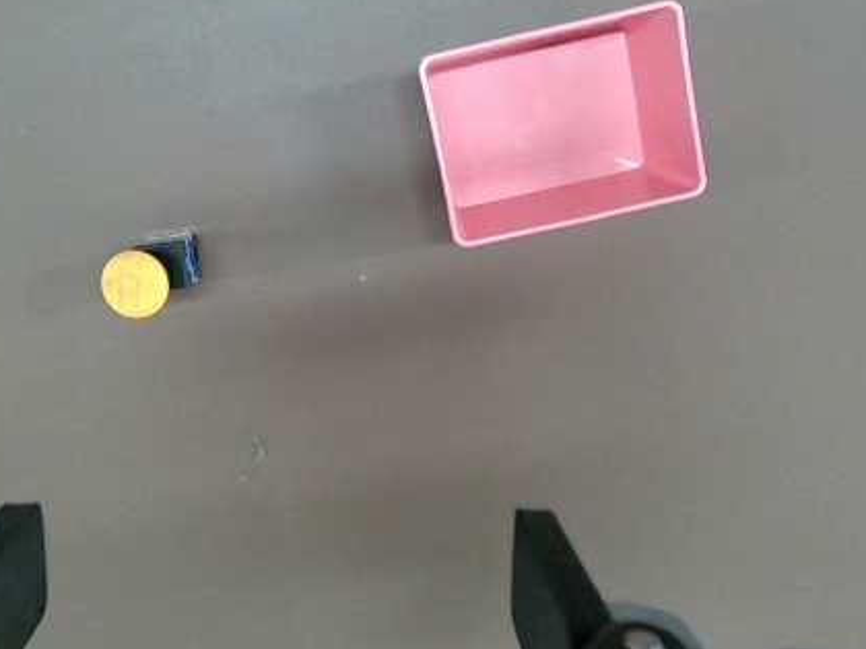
Work out how much the end effector should move sideways and vertically to point at the pink box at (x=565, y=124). (in millimetres) Use a full sentence. -> The planar move that aligns the end effector with the pink box is 158 mm right and 93 mm up.
Give the end-effector-frame move to the yellow button, all three parts. (in millimetres) Use a full sentence. -> Relative to the gripper's fingertips, the yellow button is positioned 100 mm left, 5 mm up and 285 mm forward.
Tell me the along-axis distance from the gripper's tips to the pink box. (in millimetres) Use a full sentence. -> The pink box lies ahead of the gripper tips, along the gripper axis, by 352 mm.
